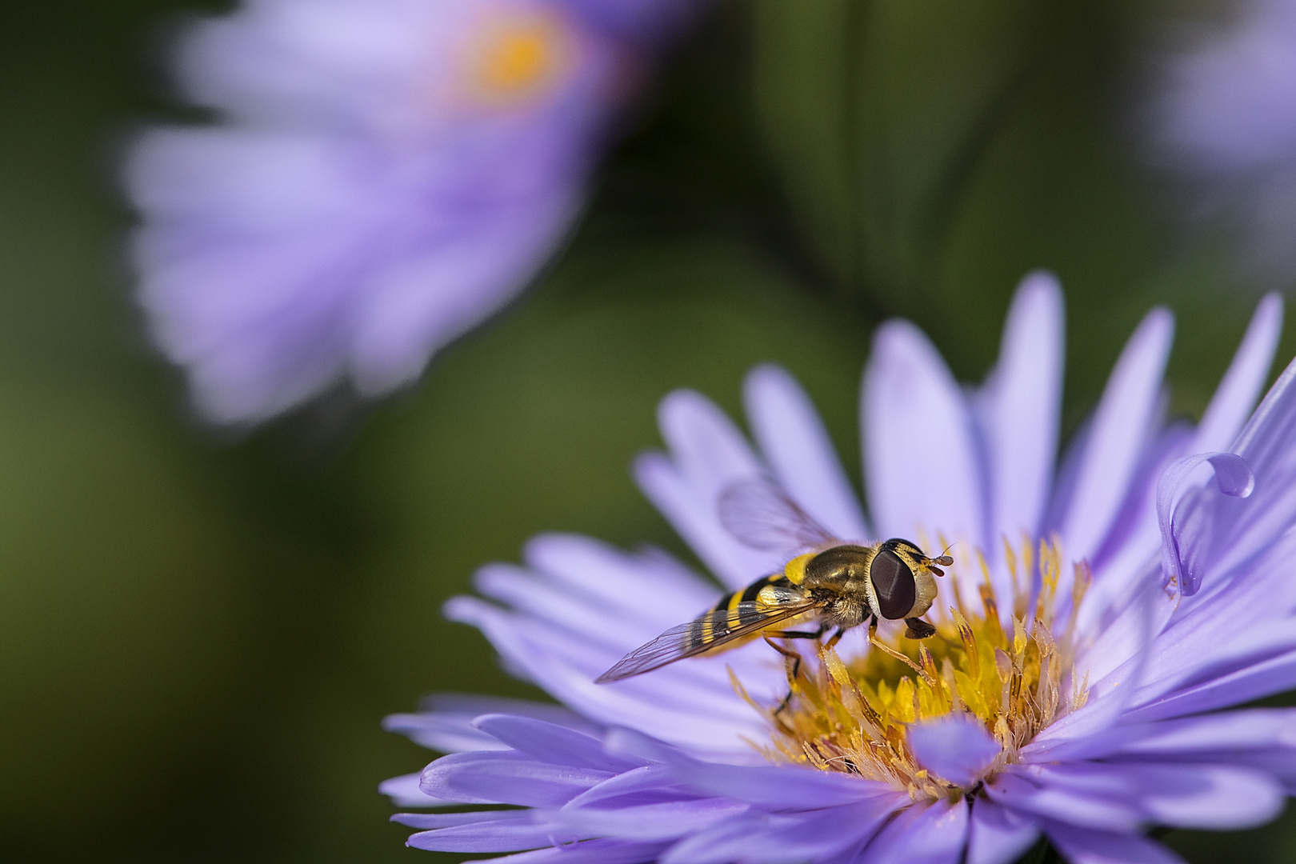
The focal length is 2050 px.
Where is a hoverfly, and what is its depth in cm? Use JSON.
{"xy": [798, 586], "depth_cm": 5.8}
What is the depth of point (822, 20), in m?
0.07
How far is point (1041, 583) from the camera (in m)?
0.06
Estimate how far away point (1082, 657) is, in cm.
5.6
